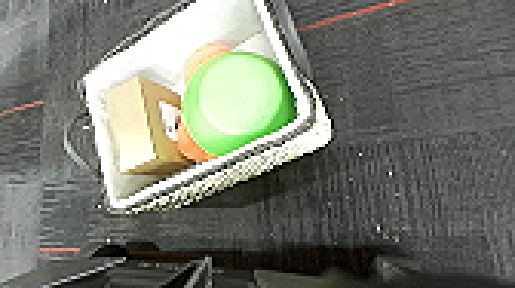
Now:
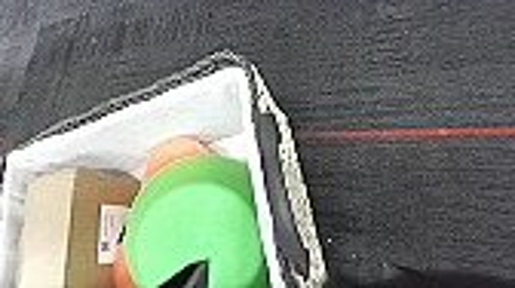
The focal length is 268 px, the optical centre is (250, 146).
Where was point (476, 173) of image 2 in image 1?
[416, 24]
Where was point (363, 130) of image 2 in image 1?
[338, 15]
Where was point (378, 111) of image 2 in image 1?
[346, 0]
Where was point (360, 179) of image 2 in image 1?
[340, 50]
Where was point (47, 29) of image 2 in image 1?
[58, 1]
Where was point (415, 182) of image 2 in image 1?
[377, 41]
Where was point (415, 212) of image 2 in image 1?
[379, 61]
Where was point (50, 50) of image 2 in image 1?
[66, 19]
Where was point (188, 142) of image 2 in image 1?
[213, 47]
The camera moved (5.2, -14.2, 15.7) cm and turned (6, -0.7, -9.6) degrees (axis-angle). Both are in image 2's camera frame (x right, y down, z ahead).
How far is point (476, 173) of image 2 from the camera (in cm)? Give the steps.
Same point in image 1: (416, 24)
Lens distortion: small
Corrected for the turn = (416, 24) rotated by (-6, 0.7, 9.6) degrees = (430, 84)
Shift in y = 84 − 173 = -89 px
Pixels from centre = 84 − 146 = -62 px
Depth = (focal length × move down − pixels from centre × move ahead) ÷ shift = (268 × (-14.2) − (-62) × 15.7) ÷ (-89) = (-3805.6 − (-973.4)) ÷ (-89) = -2832.2 ÷ (-89) = 31.8 cm
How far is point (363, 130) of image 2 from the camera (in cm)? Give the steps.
Same point in image 1: (338, 15)
Lens distortion: small
Corrected for the turn = (338, 15) rotated by (-6, 0.7, 9.6) degrees = (356, 63)
Shift in y = 63 − 130 = -67 px
Pixels from centre = 63 − 146 = -83 px
Depth = (focal length × move down − pixels from centre × move ahead) ÷ shift = (268 × (-14.2) − (-83) × 15.7) ÷ (-67) = (-3805.6 − (-1303.1)) ÷ (-67) = -2502.5 ÷ (-67) = 37.4 cm
